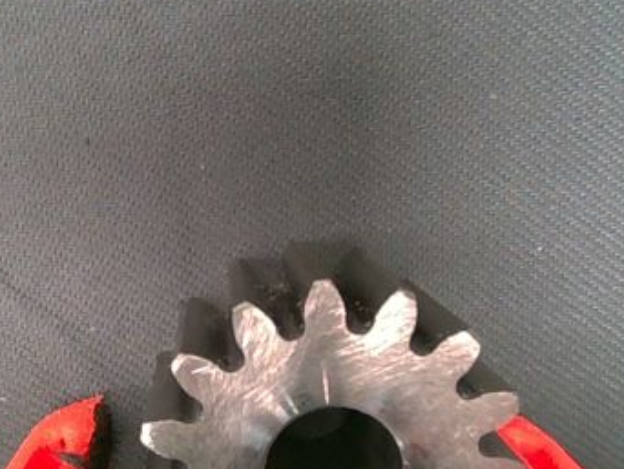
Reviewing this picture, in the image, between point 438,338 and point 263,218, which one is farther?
point 263,218

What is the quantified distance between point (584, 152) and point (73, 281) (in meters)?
0.071

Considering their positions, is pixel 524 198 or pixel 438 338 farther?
pixel 524 198

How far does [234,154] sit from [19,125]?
0.094 feet

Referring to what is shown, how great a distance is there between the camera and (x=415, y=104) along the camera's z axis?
0.097 metres

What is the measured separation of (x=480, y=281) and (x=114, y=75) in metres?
0.057

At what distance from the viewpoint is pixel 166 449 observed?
7.3 cm

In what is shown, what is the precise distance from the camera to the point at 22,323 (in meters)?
0.094

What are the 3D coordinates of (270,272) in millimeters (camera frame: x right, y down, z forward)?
(-6, 5, 97)

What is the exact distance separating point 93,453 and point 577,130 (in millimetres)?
75

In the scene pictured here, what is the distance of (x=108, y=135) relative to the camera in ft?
0.301

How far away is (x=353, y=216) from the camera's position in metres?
0.098

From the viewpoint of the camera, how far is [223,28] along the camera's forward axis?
9.2cm

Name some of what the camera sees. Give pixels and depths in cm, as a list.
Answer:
- smaller gear (332, 464): 8.6 cm

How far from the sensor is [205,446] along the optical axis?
74mm

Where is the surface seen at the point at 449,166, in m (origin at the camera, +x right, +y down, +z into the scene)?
(0.018, -0.009, 0.099)

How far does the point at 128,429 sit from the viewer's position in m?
0.098
